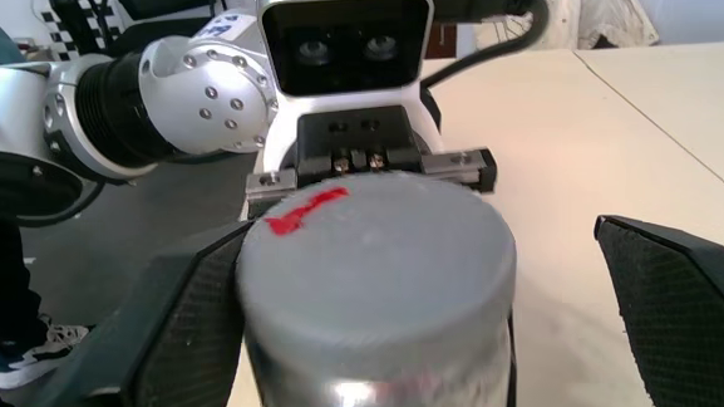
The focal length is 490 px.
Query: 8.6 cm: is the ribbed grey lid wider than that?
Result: No
